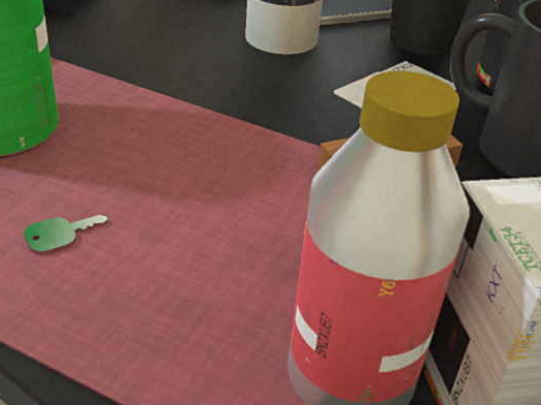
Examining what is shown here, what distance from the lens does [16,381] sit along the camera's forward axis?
0.30m

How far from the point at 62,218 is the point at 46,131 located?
0.258 feet

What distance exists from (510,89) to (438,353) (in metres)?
0.20

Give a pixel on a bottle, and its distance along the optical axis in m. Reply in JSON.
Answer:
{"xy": [378, 253], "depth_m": 0.231}

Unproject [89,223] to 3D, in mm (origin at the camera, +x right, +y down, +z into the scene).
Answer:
(-96, 11, 372)

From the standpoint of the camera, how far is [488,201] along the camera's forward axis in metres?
0.26

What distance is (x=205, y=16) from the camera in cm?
60.7

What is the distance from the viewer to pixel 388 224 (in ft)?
0.75

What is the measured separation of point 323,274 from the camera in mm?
250

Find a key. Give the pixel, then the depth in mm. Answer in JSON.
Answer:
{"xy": [57, 234], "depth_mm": 363}

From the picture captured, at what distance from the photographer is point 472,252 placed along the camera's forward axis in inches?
10.27

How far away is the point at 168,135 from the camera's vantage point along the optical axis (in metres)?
0.45

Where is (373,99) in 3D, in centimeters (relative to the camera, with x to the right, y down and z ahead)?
(3.2, -3.2, 22.0)

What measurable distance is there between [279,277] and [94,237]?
3.95 inches

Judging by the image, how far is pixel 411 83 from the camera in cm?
23.0
